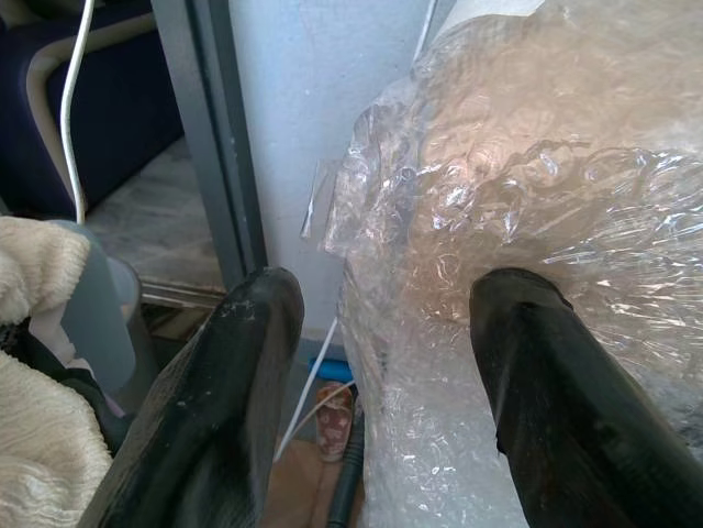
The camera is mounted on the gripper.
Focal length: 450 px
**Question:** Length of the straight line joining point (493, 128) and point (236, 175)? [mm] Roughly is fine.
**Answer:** Somewhere around 656 millimeters.

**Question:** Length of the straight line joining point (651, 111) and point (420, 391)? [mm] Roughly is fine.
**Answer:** Somewhere around 93 millimeters.

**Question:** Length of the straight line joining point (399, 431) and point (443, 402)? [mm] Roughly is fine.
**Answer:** Somewhere around 27 millimeters.

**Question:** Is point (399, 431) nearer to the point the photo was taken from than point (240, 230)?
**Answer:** Yes.

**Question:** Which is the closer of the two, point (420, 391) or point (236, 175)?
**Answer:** It looks like point (420, 391) is nearer.

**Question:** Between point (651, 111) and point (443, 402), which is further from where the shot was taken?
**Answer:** The farther one is point (443, 402).

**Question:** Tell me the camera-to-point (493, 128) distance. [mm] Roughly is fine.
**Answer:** About 90 millimeters from the camera.

